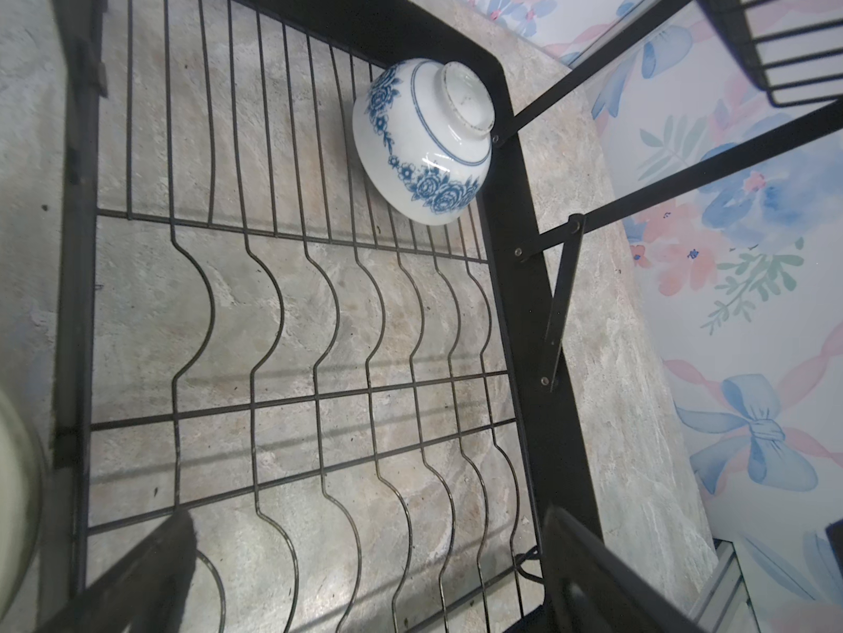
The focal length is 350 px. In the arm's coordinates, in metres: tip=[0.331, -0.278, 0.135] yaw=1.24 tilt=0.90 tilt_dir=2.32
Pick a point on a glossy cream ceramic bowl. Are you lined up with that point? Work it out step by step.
Glossy cream ceramic bowl: at (425, 108)
Where the gripper would land if lowered vertically: (252, 486)
Error right in the picture ~ 0.070 m
Error up in the picture ~ 0.209 m
Picture right, in the arm's axes = (cos(yaw), sin(yaw)) = (cos(1.24), sin(1.24)) = (0.325, 0.946)
Picture up, in the arm's axes = (-sin(yaw), cos(yaw)) = (-0.946, 0.325)
Move = error right * picture right + error up * picture up = 0.070 * (0.325, 0.946) + 0.209 * (-0.946, 0.325) = (-0.175, 0.134) m
New position = tip + move = (0.331, -0.278) + (-0.175, 0.134) = (0.156, -0.144) m
Distance to move = sqrt((-0.175)**2 + 0.134**2) = 0.220 m
Lined up (within 0.02 m)? 0.220 >= 0.02, so no
